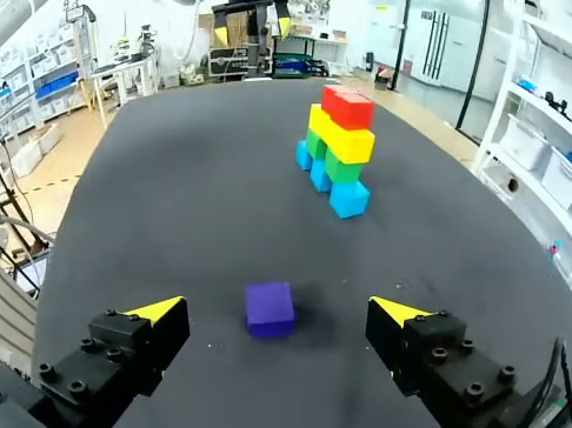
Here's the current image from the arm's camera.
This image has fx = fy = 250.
Input: With view-space z negative in front of the camera, would the small green cube near (x=317, y=146) or the purple cube near (x=270, y=299) have a z of smaller magnitude? Answer the purple cube near (x=270, y=299) or the small green cube near (x=317, y=146).
Output: the purple cube
Input: For a time-of-flight sensor at the lens, would the small green cube near (x=317, y=146) or the purple cube near (x=270, y=299) return its echo later? Answer the purple cube near (x=270, y=299) or the small green cube near (x=317, y=146).
Output: the small green cube
